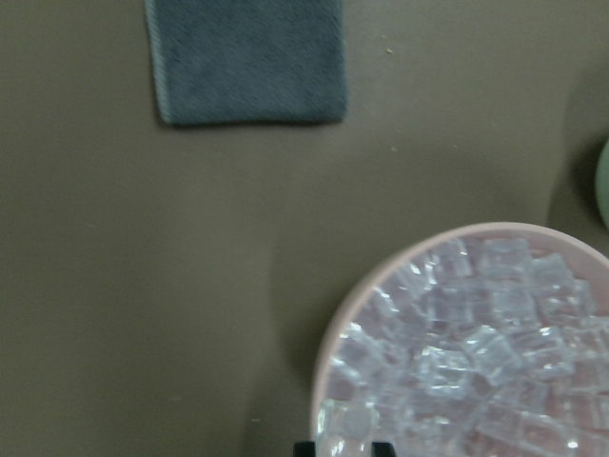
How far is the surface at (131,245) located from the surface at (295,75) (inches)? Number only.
6.1
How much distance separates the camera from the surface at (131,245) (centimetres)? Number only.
28.7
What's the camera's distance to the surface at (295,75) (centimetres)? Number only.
29.2
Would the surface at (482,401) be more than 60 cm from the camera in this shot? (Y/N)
N
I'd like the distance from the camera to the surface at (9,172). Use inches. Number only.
10.8
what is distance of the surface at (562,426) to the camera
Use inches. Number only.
10.6
